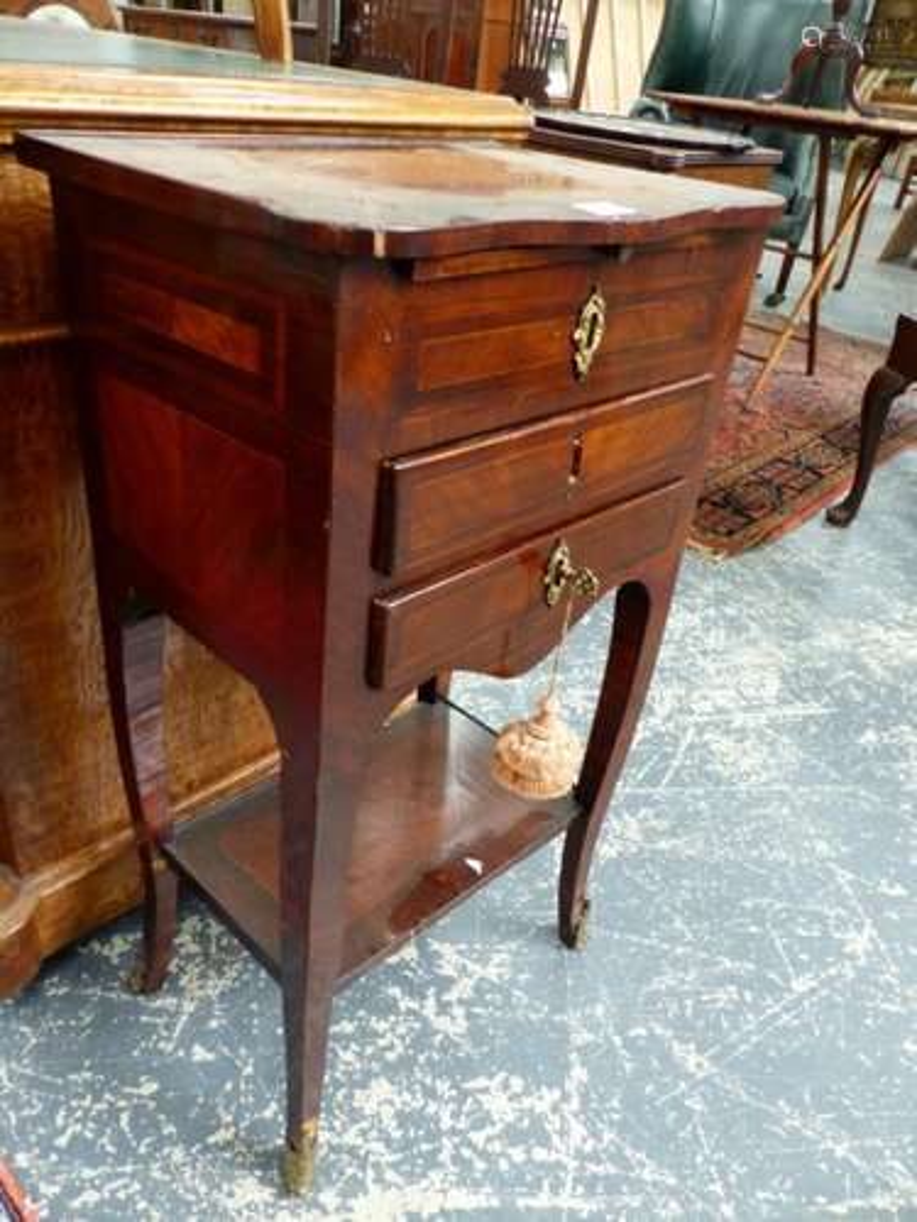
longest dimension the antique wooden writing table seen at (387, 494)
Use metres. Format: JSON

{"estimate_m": 0.70}

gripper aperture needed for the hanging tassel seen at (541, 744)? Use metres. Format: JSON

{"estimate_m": 0.07}

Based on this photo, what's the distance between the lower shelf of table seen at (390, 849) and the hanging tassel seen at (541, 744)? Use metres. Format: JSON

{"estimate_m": 0.20}

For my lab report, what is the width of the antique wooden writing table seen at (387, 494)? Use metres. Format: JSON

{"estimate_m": 0.40}

